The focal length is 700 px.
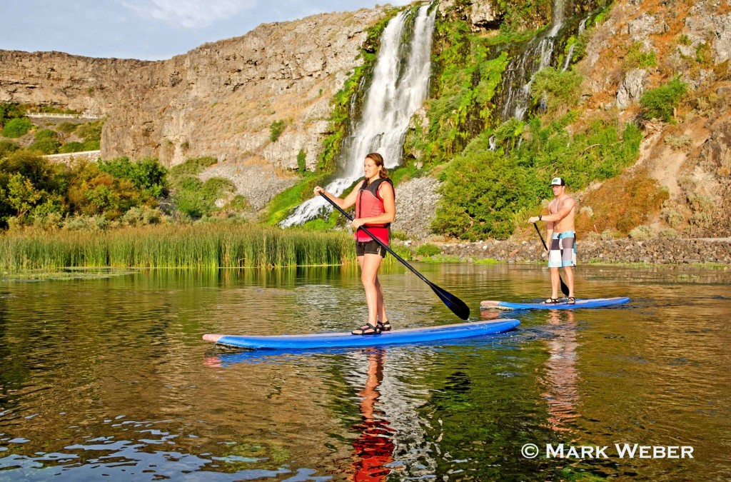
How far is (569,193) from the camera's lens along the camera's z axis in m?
32.1

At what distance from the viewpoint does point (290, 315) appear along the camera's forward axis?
10.8m

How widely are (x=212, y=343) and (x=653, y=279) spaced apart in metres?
13.3

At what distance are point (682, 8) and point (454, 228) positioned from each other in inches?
649

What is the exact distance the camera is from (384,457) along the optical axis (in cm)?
416

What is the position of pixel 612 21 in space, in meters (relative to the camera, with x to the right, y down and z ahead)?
(13.54, -12.00, 38.12)

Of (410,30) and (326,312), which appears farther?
(410,30)

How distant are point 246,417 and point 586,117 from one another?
33.6 metres

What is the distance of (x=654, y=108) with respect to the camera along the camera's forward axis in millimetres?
32469

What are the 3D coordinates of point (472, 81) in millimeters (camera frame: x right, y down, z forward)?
(7103, -10595, 46344)

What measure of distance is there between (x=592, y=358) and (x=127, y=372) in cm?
460

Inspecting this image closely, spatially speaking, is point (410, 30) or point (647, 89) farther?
point (410, 30)

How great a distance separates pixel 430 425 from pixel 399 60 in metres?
52.0

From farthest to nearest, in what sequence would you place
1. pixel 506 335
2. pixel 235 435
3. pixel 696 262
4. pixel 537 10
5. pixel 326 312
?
pixel 537 10, pixel 696 262, pixel 326 312, pixel 506 335, pixel 235 435

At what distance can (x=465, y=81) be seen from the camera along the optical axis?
46.4 metres

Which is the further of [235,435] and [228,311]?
[228,311]

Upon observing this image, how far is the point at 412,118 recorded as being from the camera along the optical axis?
4941 centimetres

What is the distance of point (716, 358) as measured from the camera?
23.1ft

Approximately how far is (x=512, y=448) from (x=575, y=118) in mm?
33540

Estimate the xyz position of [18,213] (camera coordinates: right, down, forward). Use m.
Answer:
(-14.80, -1.19, 29.67)

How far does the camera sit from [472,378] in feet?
20.4

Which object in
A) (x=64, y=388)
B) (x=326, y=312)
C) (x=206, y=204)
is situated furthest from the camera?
(x=206, y=204)

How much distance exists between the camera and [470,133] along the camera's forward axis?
4353 centimetres
